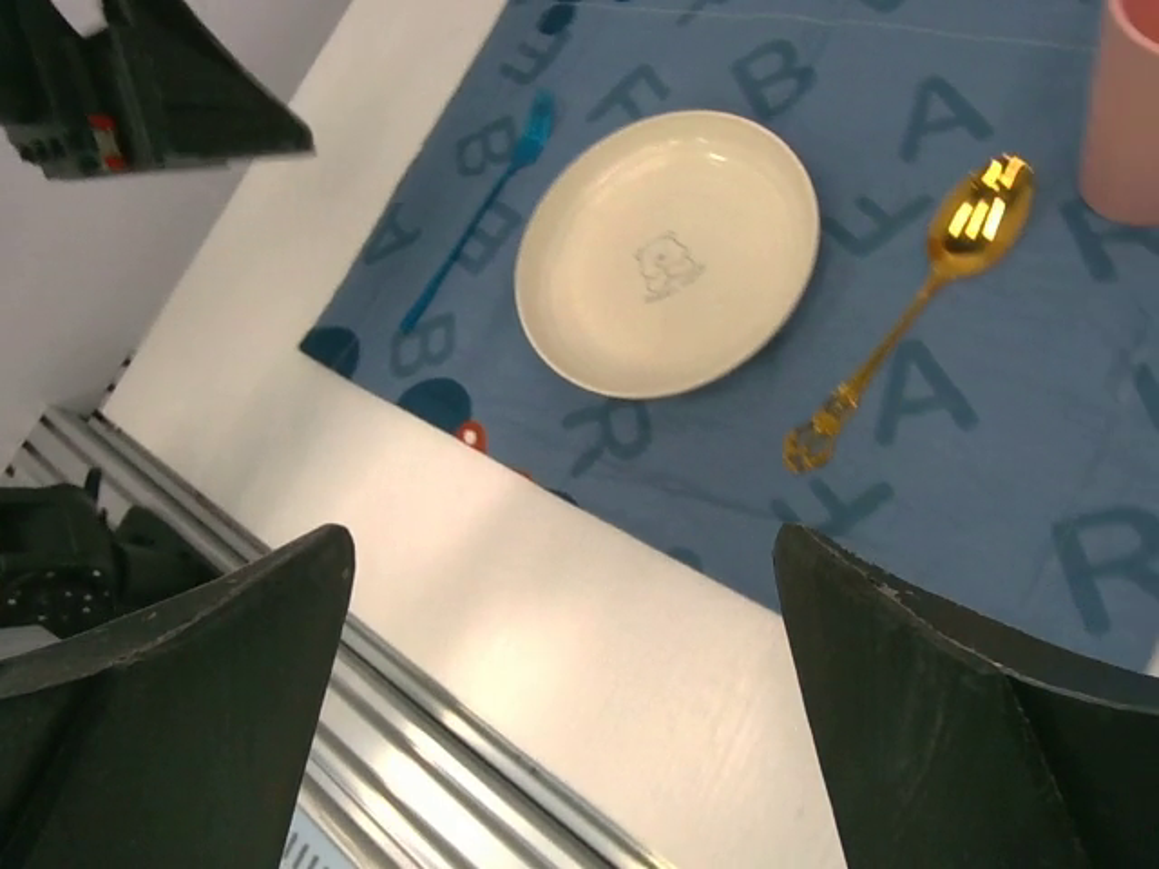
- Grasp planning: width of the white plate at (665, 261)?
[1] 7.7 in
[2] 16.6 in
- [1]
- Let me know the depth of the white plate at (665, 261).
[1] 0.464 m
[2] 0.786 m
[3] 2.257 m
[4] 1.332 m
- [1]
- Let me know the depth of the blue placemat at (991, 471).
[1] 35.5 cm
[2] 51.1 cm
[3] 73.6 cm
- [1]
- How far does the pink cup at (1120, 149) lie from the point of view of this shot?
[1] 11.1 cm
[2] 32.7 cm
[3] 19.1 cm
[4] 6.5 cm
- [2]
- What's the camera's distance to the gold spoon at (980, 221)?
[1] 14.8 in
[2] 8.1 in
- [1]
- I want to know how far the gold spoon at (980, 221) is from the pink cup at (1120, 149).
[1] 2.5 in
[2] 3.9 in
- [1]
